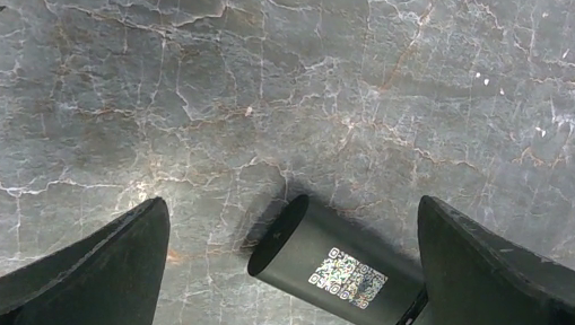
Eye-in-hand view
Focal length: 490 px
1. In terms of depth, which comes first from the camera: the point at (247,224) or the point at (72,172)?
the point at (72,172)
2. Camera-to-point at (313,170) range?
0.205 metres
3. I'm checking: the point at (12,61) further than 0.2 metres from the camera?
no
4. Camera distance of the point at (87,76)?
0.154 metres
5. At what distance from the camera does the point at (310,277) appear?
0.205 metres
